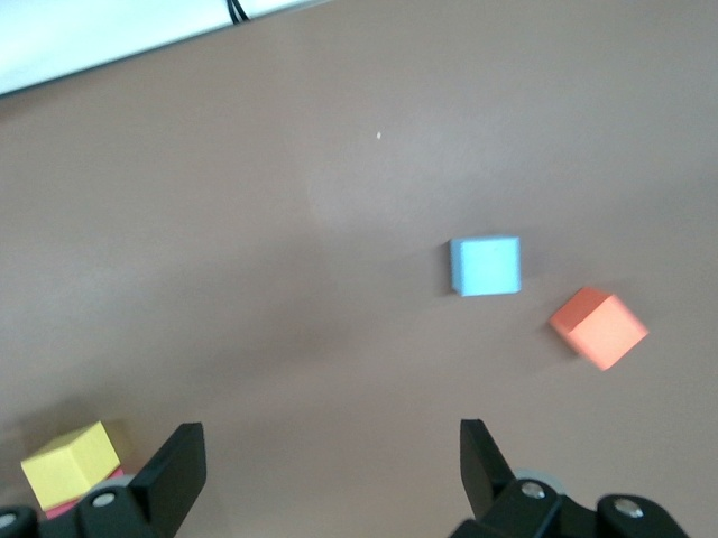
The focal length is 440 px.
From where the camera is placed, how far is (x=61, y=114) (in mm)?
499

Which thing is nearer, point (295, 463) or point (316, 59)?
point (316, 59)

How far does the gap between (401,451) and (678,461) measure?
0.362 metres

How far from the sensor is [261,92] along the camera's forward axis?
497 millimetres

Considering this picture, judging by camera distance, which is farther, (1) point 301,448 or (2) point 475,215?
(1) point 301,448

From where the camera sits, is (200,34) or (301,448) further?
(301,448)

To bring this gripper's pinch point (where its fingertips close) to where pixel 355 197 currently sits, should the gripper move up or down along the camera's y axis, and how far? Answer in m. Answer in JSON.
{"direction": "up", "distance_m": 0.146}

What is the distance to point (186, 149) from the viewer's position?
50.4 centimetres

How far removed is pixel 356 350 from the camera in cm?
53.7

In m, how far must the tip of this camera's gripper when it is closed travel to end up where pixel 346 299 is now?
0.366

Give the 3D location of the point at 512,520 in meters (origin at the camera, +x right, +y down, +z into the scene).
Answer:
(0.033, 0.054, 0.093)

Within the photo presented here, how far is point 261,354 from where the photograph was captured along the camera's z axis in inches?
21.12

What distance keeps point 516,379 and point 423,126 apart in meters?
0.332

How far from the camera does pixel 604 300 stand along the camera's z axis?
0.475 m

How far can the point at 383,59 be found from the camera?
49.3cm

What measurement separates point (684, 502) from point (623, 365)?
0.209 metres

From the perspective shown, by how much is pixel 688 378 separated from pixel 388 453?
39.3 centimetres

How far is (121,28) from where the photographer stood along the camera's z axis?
481 mm

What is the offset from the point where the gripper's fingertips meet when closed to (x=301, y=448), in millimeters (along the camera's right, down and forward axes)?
(-67, 168, 389)

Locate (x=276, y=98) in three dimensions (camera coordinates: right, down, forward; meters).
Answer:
(-0.098, -0.199, 0.498)

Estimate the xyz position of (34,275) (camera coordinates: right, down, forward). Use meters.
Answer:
(-0.398, 0.005, 0.523)

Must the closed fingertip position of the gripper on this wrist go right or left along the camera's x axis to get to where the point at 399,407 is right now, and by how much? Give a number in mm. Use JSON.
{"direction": "right", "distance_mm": 59}

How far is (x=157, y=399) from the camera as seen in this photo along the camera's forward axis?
543 millimetres

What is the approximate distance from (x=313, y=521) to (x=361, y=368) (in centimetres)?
21.9

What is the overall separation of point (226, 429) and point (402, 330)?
0.257 m
